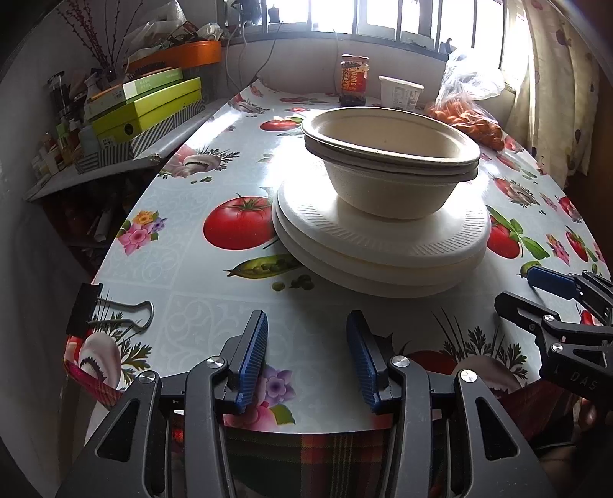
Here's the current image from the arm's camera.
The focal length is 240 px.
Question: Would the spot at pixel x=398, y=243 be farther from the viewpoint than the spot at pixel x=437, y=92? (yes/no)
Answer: No

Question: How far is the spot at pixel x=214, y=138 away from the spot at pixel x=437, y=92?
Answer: 724 millimeters

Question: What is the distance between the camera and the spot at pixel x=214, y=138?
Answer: 314 millimeters

